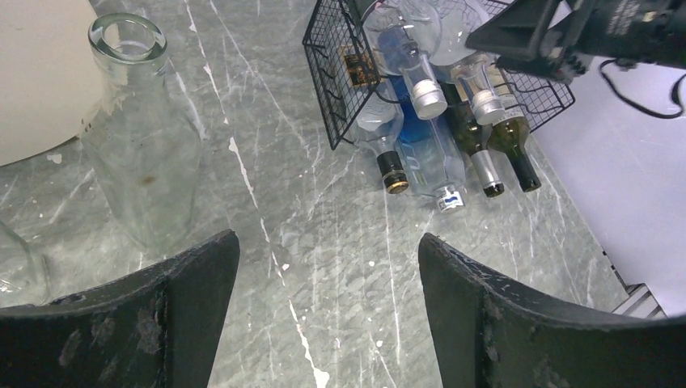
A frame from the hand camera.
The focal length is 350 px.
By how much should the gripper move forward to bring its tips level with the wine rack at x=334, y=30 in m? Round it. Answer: 0.43 m
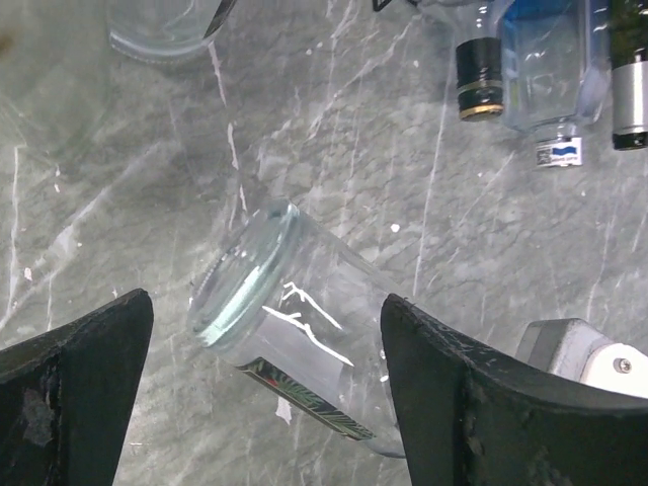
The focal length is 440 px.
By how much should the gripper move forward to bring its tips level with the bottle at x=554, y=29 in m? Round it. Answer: 0.24 m
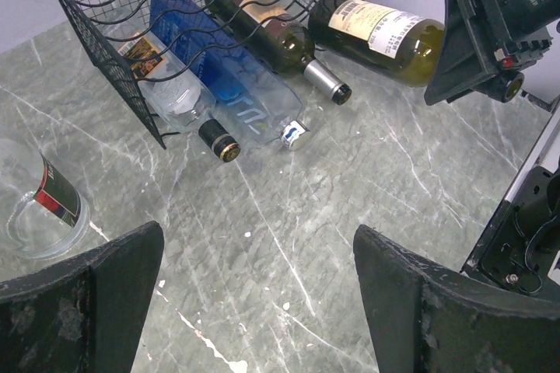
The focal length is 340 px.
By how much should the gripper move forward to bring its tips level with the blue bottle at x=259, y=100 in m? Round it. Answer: 0.26 m
